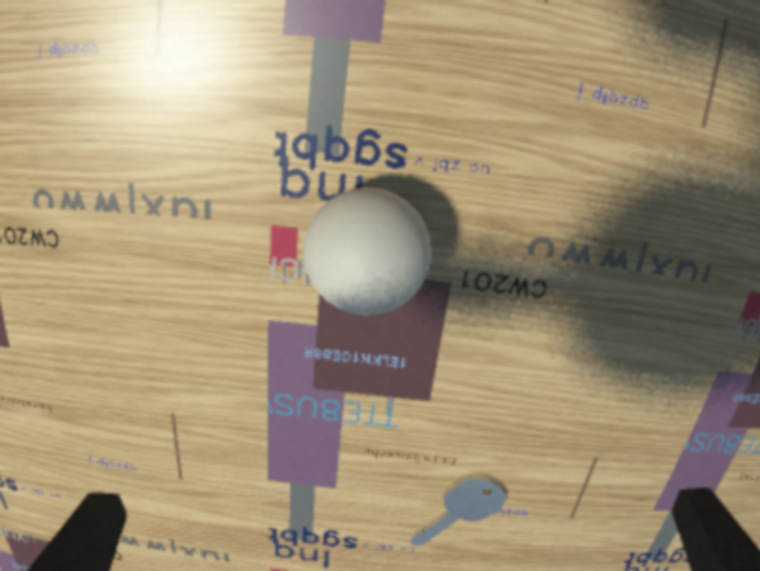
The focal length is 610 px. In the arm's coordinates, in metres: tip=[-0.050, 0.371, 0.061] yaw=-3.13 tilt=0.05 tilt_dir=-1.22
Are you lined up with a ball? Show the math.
Ball: at (366, 252)
Going straight down, the gripper lands at: (402, 298)
Gap right in the picture ≈ -0.010 m
Gap up in the picture ≈ 0.017 m
Picture right, in the arm's axes = (cos(yaw), sin(yaw)) = (cos(-3.13), sin(-3.13)) = (-1.000, -0.012)
Picture up, in the arm's axes = (-sin(yaw), cos(yaw)) = (0.012, -1.000)
Move = gap right × picture right + gap up × picture up = -0.010 × (-1.000, -0.012) + 0.017 × (0.012, -1.000) = (0.010, -0.017) m
Target = tip + move = (-0.050, 0.371) + (0.010, -0.017) = (-0.040, 0.354) m
Distance to move = √(0.010² + (-0.017)²) = 0.01972 m
Lined up (within 0.02 m)? 0.01972 < 0.02, so yes
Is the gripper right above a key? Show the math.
Key: at (465, 504)
Going straight down, the gripper lands at: (402, 298)
Gap right in the picture ≈ 0.028 m
Gap up in the picture ≈ -0.118 m
Picture right, in the arm's axes = (cos(yaw), sin(yaw)) = (cos(-3.13), sin(-3.13)) = (-1.000, -0.012)
Picture up, in the arm's axes = (-sin(yaw), cos(yaw)) = (0.012, -1.000)
Move = gap right × picture right + gap up × picture up = 0.028 × (-1.000, -0.012) + (-0.118) × (0.012, -1.000) = (-0.029, 0.118) m
Target = tip + move = (-0.050, 0.371) + (-0.029, 0.118) = (-0.079, 0.489) m
Distance to move = √((-0.029)² + 0.118²) = 0.122 m
Lined up (within 0.02 m)? 0.122 ≥ 0.02, so no
